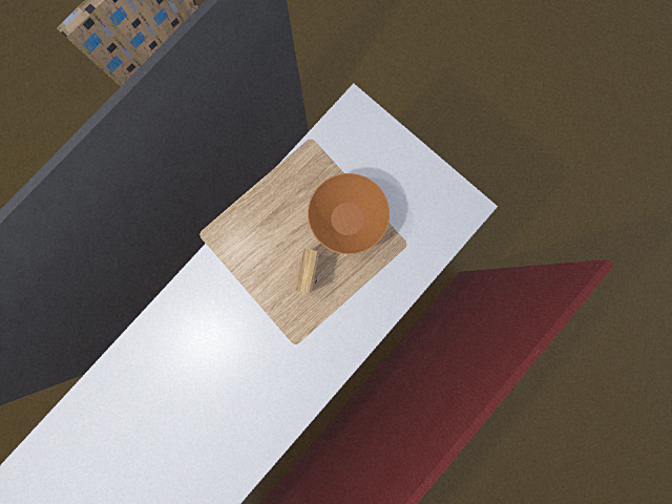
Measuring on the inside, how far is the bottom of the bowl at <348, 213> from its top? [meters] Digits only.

0.080

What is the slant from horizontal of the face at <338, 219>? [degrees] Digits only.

0

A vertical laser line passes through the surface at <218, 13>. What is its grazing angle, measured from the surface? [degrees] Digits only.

0

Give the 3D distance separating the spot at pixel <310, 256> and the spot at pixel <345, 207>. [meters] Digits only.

0.191

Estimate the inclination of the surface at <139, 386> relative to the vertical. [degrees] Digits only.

90

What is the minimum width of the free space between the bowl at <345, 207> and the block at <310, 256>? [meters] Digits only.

0.020

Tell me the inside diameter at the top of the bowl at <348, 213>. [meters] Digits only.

0.199

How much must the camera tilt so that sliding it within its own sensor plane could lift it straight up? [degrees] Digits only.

85

